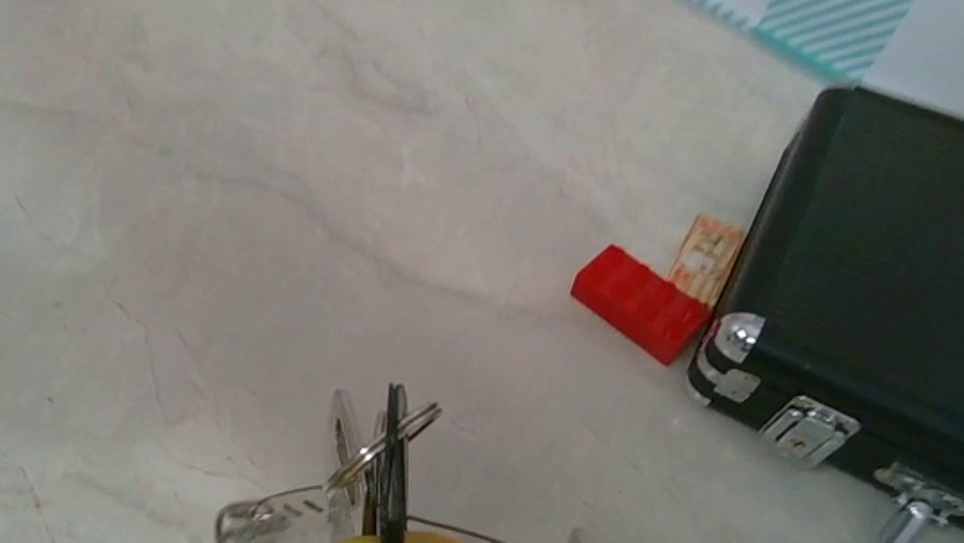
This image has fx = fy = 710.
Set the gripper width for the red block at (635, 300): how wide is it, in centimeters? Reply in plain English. In reality, the red block at (635, 300) is 3.4 centimeters wide.
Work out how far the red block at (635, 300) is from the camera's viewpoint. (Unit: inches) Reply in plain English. The z-distance from the camera to the red block at (635, 300) is 14.2 inches.
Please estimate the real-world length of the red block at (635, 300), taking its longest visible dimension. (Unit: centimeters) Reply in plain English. A ruler laid along the red block at (635, 300) would read about 6.3 centimeters.
